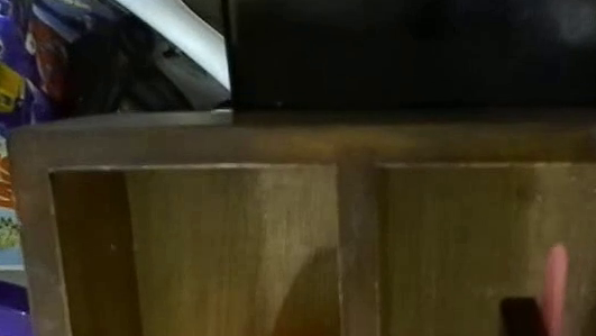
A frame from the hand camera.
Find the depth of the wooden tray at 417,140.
Around 17.1 cm
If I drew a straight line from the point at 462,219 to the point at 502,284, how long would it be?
Around 2.1 cm
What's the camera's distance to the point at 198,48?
Around 64.6 cm
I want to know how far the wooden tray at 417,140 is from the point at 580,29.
Around 6.7 cm
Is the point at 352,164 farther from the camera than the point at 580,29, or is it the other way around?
The point at 580,29
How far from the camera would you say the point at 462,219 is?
Around 21.4 cm
